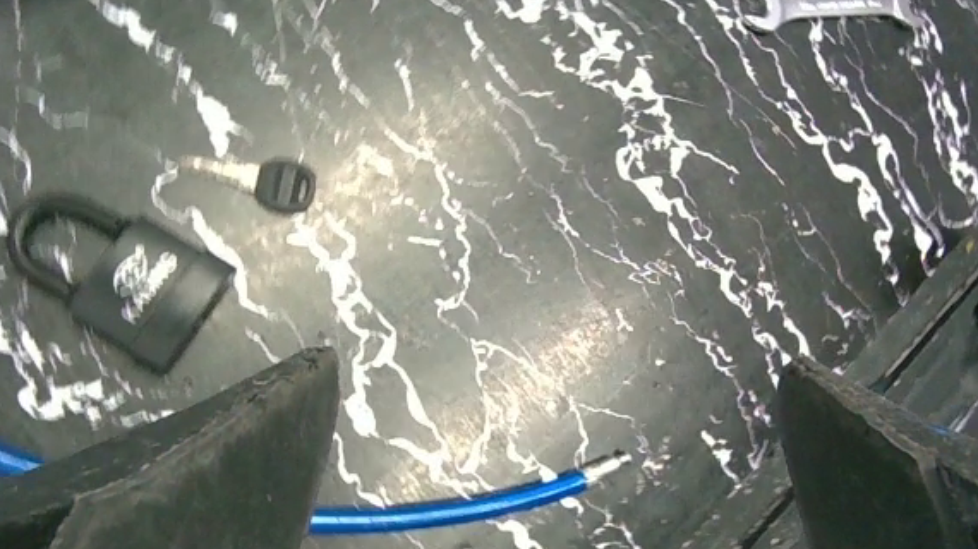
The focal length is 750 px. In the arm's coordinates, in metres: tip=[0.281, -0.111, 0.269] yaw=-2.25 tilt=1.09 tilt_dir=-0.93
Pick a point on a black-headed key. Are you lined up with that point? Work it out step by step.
Black-headed key: at (265, 182)
Where the gripper would land, going straight down: (347, 381)
Gap right in the picture ≈ -0.044 m
Gap up in the picture ≈ 0.098 m
Picture right, in the arm's axes = (cos(yaw), sin(yaw)) = (cos(-2.25), sin(-2.25)) = (-0.628, -0.778)
Picture up, in the arm's axes = (-sin(yaw), cos(yaw)) = (0.778, -0.628)
Move = gap right × picture right + gap up × picture up = -0.044 × (-0.628, -0.778) + 0.098 × (0.778, -0.628) = (0.104, -0.027) m
Goal = tip + move = (0.281, -0.111) + (0.104, -0.027) = (0.385, -0.138) m
Length of the move = √(0.104² + (-0.027)²) = 0.107 m
Lined up (within 0.02 m)? 0.107 ≥ 0.02, so no
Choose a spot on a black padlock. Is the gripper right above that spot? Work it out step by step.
Black padlock: at (129, 283)
Where the gripper would land, going straight down: (347, 381)
Gap right in the picture ≈ -0.098 m
Gap up in the picture ≈ 0.042 m
Picture right, in the arm's axes = (cos(yaw), sin(yaw)) = (cos(-2.25), sin(-2.25)) = (-0.628, -0.778)
Picture up, in the arm's axes = (-sin(yaw), cos(yaw)) = (0.778, -0.628)
Move = gap right × picture right + gap up × picture up = -0.098 × (-0.628, -0.778) + 0.042 × (0.778, -0.628) = (0.094, 0.050) m
Goal = tip + move = (0.281, -0.111) + (0.094, 0.050) = (0.375, -0.061) m
Length of the move = √(0.094² + 0.050²) = 0.106 m
Lined up (within 0.02 m)? 0.106 ≥ 0.02, so no
